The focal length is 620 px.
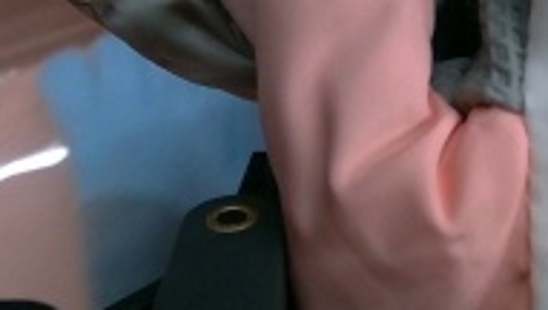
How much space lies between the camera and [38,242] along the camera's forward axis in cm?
23.5

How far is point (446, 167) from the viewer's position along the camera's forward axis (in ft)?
0.212

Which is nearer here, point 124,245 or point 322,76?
point 322,76

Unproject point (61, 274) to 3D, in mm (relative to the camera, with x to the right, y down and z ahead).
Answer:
(-71, 40, 234)

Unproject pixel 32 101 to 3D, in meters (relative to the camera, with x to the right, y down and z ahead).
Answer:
(-0.088, -0.021, 0.248)

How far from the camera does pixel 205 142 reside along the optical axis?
253 mm

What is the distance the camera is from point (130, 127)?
0.250 m

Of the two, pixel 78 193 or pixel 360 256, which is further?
pixel 78 193

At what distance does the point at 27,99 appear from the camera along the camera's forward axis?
248 mm

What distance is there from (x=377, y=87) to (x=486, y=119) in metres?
0.012

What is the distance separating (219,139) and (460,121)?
19.1 centimetres

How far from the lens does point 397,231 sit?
0.065m

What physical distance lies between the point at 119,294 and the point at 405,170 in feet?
0.619

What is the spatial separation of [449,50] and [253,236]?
34 millimetres

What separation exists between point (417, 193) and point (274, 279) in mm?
18

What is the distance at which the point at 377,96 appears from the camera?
0.065m

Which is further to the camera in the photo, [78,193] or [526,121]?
[78,193]

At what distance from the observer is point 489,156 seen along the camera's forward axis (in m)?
0.063

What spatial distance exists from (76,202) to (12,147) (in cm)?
3.0

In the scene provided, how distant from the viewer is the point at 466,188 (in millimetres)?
63

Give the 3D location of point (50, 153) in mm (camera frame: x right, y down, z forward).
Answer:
(-80, -2, 244)
